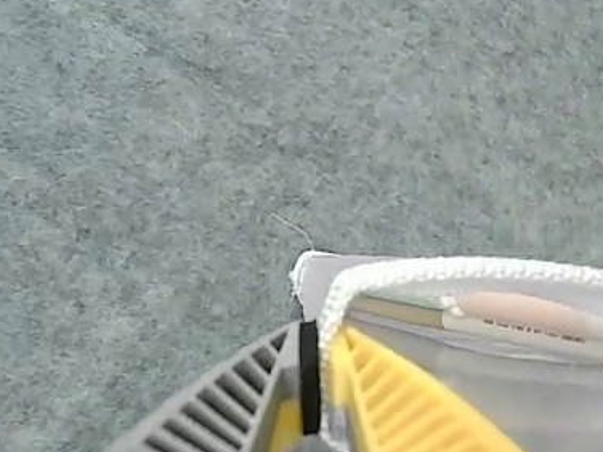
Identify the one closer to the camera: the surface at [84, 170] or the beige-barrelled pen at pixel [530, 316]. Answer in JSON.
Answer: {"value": "beige-barrelled pen at pixel [530, 316]"}
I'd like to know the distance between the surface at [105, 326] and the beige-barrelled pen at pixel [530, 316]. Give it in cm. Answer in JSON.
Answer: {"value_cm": 18.3}
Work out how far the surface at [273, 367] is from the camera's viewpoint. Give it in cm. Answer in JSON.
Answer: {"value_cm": 12.9}
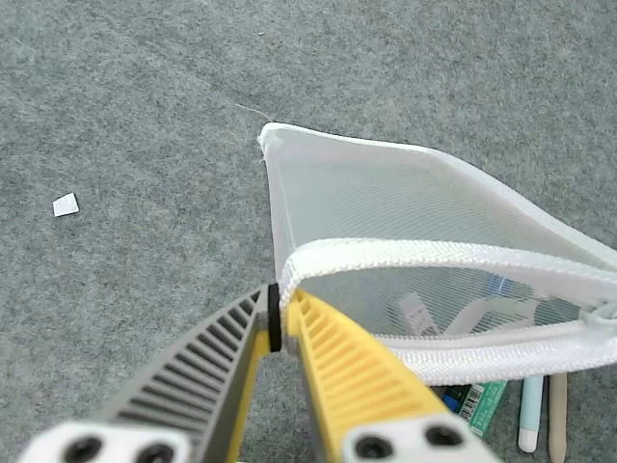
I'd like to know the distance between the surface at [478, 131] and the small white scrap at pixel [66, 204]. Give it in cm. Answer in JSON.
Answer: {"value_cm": 28.9}
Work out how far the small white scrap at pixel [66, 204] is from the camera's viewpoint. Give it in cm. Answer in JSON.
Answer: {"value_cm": 27.6}
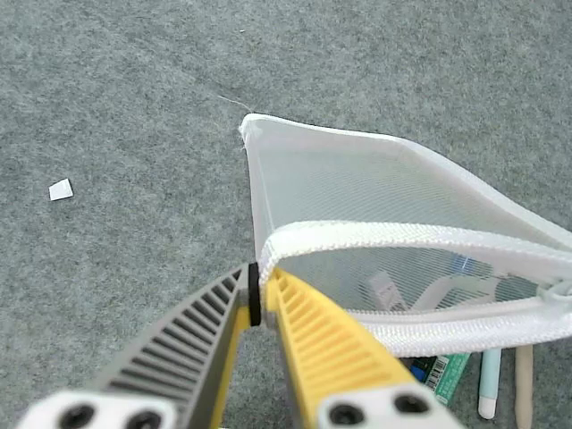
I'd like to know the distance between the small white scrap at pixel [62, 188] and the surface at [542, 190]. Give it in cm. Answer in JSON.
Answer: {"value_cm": 36.4}
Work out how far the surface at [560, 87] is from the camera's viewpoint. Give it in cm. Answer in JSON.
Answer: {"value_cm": 34.8}
